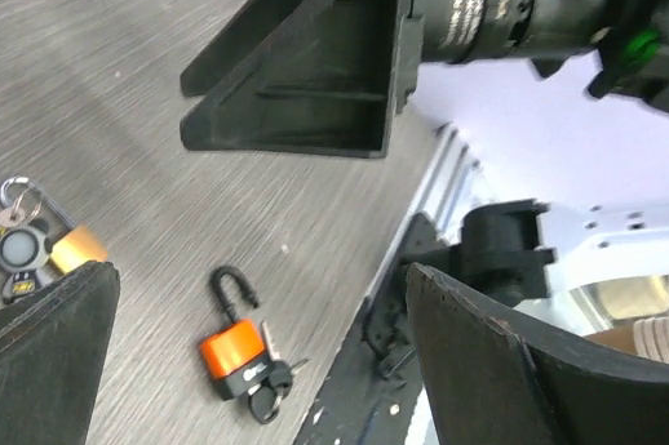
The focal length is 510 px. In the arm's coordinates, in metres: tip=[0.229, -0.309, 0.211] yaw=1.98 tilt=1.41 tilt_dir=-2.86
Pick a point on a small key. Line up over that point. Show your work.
Small key: pixel (7, 217)
Where the gripper would land: (44, 372)
Gap right in the image ≈ -0.042 m
Gap up in the image ≈ 0.077 m
Image right, in the arm's axes = (cos(yaw), sin(yaw)) = (cos(1.98), sin(1.98)) = (-0.398, 0.917)
Image up, in the arm's axes = (-sin(yaw), cos(yaw)) = (-0.917, -0.398)
Move = gap right × image right + gap up × image up = -0.042 × (-0.398, 0.917) + 0.077 × (-0.917, -0.398) = (-0.054, -0.069) m
New position = tip + move = (0.229, -0.309) + (-0.054, -0.069) = (0.175, -0.378) m
Length of the move = √((-0.054)² + (-0.069)²) = 0.088 m
Lined up before the move (within 0.02 m)? 0.088 ≥ 0.02, so no
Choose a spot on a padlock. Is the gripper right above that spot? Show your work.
Padlock: pixel (79, 248)
Where the gripper would land: (44, 372)
Gap right in the image ≈ 0.001 m
Gap up in the image ≈ 0.071 m
Image right, in the arm's axes = (cos(yaw), sin(yaw)) = (cos(1.98), sin(1.98)) = (-0.398, 0.917)
Image up, in the arm's axes = (-sin(yaw), cos(yaw)) = (-0.917, -0.398)
Move = gap right × image right + gap up × image up = 0.001 × (-0.398, 0.917) + 0.071 × (-0.917, -0.398) = (-0.066, -0.027) m
New position = tip + move = (0.229, -0.309) + (-0.066, -0.027) = (0.163, -0.336) m
Length of the move = √((-0.066)² + (-0.027)²) = 0.071 m
Lined up (within 0.02 m)? 0.071 ≥ 0.02, so no
